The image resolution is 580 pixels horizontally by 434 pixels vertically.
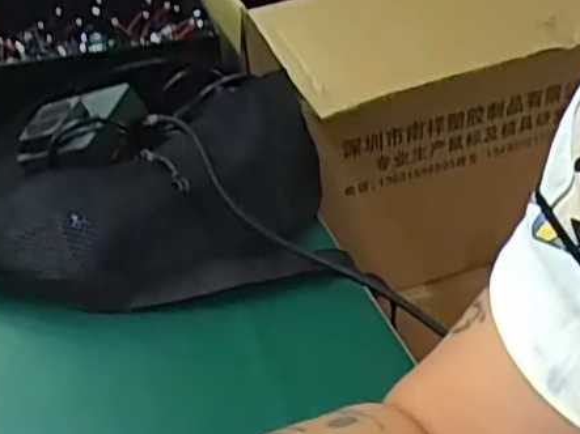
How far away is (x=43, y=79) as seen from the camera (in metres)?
0.620

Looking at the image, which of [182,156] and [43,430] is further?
[182,156]

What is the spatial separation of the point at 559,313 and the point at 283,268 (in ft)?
0.875

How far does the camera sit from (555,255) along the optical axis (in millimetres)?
251

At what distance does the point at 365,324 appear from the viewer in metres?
0.481

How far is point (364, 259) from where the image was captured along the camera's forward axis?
3.059 feet

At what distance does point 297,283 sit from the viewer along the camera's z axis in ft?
1.621

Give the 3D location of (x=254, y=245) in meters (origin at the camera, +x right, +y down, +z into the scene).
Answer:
(-0.023, 0.018, 0.501)

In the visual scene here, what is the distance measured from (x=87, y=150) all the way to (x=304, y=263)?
17.2cm

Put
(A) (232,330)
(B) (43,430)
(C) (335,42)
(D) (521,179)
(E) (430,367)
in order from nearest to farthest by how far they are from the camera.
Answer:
(E) (430,367) → (B) (43,430) → (A) (232,330) → (C) (335,42) → (D) (521,179)

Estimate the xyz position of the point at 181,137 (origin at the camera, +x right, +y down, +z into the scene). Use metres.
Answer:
(-0.075, -0.054, 0.537)

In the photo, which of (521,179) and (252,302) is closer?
(252,302)

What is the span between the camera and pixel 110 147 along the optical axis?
546 millimetres

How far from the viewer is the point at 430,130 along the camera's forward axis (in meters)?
0.852

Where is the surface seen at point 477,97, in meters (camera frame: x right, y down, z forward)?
(0.202, -0.130, 0.856)

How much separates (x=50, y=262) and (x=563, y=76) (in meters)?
0.612

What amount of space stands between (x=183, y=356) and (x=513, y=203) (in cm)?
60.6

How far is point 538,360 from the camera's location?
0.822 feet

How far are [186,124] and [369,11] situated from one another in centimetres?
32.9

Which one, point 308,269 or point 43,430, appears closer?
point 43,430

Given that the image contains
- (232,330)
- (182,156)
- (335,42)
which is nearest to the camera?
(232,330)

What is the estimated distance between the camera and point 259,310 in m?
0.481

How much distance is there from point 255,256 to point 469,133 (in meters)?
0.456
